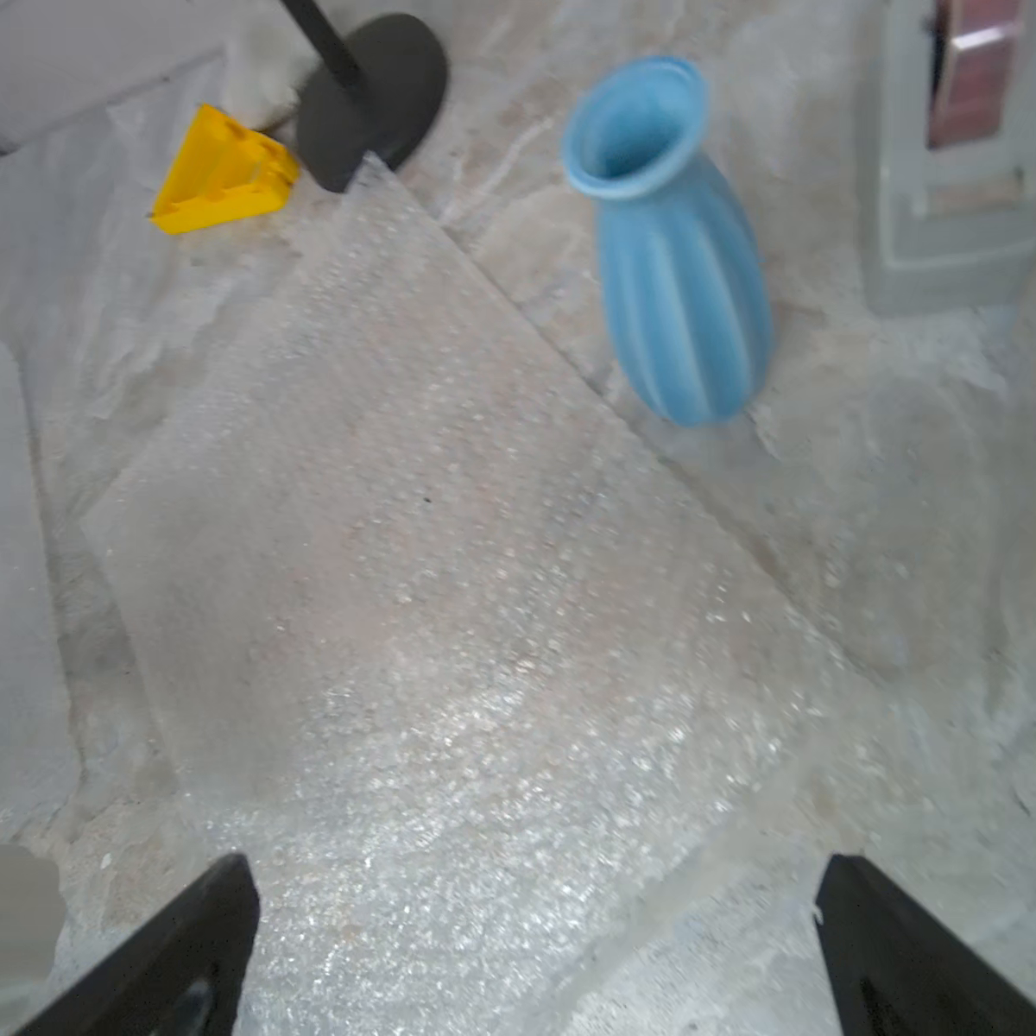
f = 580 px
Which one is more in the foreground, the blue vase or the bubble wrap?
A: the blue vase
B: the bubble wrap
A: the blue vase
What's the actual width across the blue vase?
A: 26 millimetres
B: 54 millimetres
B: 54 millimetres
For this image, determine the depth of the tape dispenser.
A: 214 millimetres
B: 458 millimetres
A: 214 millimetres
